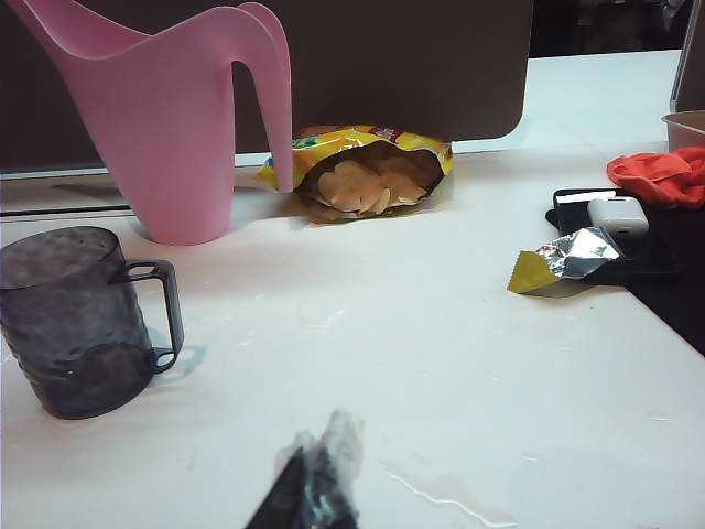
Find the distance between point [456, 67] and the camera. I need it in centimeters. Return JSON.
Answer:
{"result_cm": 62.6}
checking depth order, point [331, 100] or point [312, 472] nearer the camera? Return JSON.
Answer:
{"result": "point [312, 472]"}
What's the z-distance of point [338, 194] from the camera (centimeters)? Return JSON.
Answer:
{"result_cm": 55.3}
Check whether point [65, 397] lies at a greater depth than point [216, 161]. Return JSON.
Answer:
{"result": false}
